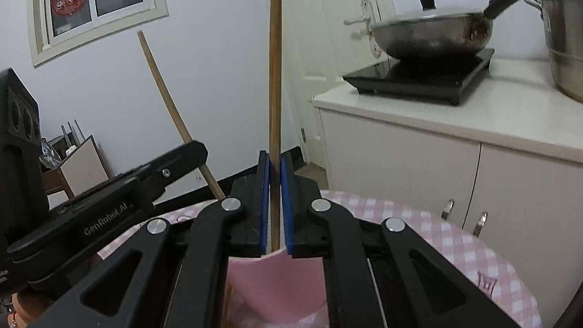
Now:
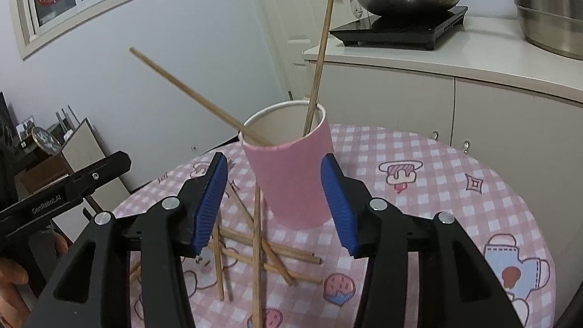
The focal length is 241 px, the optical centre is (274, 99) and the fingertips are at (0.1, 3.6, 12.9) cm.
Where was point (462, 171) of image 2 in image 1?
[475, 267]
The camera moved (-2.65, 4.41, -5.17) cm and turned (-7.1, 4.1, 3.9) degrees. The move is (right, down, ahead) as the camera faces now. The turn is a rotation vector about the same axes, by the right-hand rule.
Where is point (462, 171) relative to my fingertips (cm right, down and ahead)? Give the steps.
Match in image 1: (475, 267)
Lens distortion: too large to triangulate
Estimated depth ≈ 19.8 cm
Right of the camera ≈ 20.9 cm
Down from the camera ≈ 8.0 cm
Offset = (right, down, depth) - fingertips = (20.9, 8.0, 19.8) - (0.1, 3.6, 12.9) = (20.8, 4.4, 6.9) cm
Between the fingers? no
